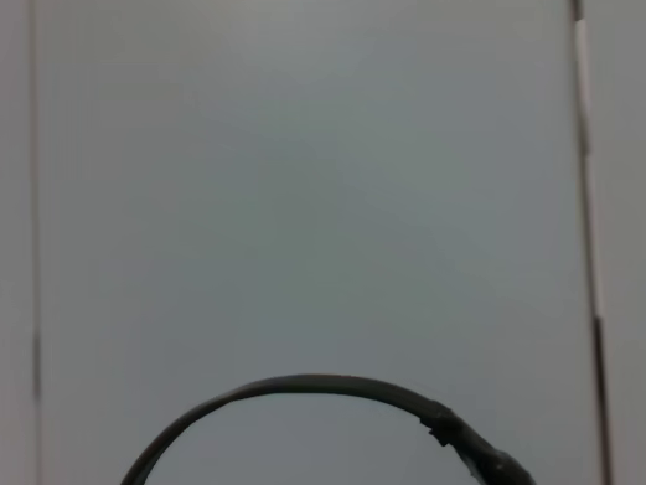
Q1. Is it the case that the spot at pixel <223, 465> is closer to the camera than the spot at pixel <464, 135>? Write 1 for yes and 0 for no.
A1. 0

Q2. Is the distance from the camera to the spot at pixel <109, 261> greater than the distance to the spot at pixel <542, 139>? Write 1 for yes and 0 for no.
A2. 1

Q3. Find the depth of the spot at pixel <593, 24>. Use cm.
A3. 37.9 centimetres

Q4. Let me check the distance from the spot at pixel <403, 44> to the spot at pixel <593, 24>. Use cm.
A4. 10.3 centimetres

Q5. how far away is the spot at pixel <484, 210> from the camera in this shot
Use cm.
A5. 40.1 centimetres

Q6. What's the depth of the spot at pixel <403, 44> in this frame? Use cm.
A6. 42.7 centimetres

